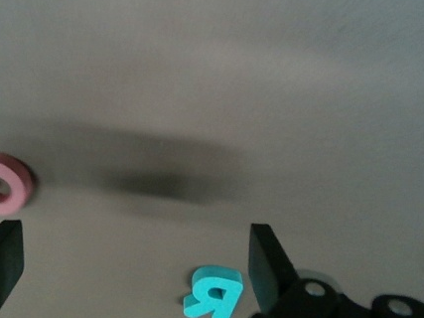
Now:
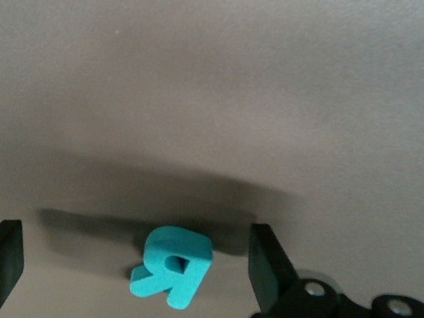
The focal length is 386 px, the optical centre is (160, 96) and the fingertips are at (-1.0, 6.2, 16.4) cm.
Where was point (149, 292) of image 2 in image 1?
[198, 314]
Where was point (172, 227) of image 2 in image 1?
[210, 266]
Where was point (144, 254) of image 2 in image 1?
[192, 287]
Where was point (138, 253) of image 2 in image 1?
[187, 286]
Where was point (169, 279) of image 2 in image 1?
[212, 304]
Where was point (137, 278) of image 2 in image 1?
[188, 305]
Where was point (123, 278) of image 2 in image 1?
[177, 304]
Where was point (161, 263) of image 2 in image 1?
[205, 293]
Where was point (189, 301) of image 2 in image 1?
out of view
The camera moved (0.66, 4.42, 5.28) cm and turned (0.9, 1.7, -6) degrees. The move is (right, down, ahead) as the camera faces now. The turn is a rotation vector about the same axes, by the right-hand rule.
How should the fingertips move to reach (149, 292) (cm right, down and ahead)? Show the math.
Match in image 1: (198, 314)
Lens distortion: small
Without the rotation = (198, 314) rotated by (-0.9, -1.7, 6) degrees = (163, 324)
Parallax in y = 324 - 292 = 32 px
Pixels from centre = 324 - 96 = 228 px
Depth = (focal length * move down - pixels from centre * move ahead) / parallax = (386 * 4.42 - 228 * 5.28) / 32 = (1706.12 - 1203.84) / 32 = 502.28 / 32 = 15.7 cm
Right of the camera = (x - centre x) * depth / focal length = (149 - 160) * 15.7 / 386 = -0.4 cm
Down from the camera = (y - centre y) * depth / focal length = (292 - 96) * 15.7 / 386 = 8.0 cm
From the fingertips = (right, down, depth) - fingertips = (-0.4, 8.0, 15.7) - (-1.0, 6.2, 16.4) = (0.6, 1.8, -0.7) cm
Would closing now pinch that exact spot? no
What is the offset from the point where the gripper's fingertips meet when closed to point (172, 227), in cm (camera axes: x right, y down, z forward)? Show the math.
Match in image 1: (210, 266)
Lens distortion: small
Without the rotation = (210, 266) rotated by (-0.9, -1.7, 6) degrees = (180, 277)
Parallax in y = 277 - 227 = 50 px
Pixels from centre = 277 - 96 = 181 px
Depth = (focal length * move down - pixels from centre * move ahead) / parallax = (386 * 4.42 - 181 * 5.28) / 50 = (1706.12 - 955.68) / 50 = 750.44 / 50 = 15.0 cm
Right of the camera = (x - centre x) * depth / focal length = (172 - 160) * 15.0 / 386 = 0.5 cm
Down from the camera = (y - centre y) * depth / focal length = (227 - 96) * 15.0 / 386 = 5.1 cm
From the fingertips = (right, down, depth) - fingertips = (0.5, 5.1, 15.0) - (-1.0, 6.2, 16.4) = (1.5, -1.1, -1.4) cm
Would closing now pinch that exact spot? maybe
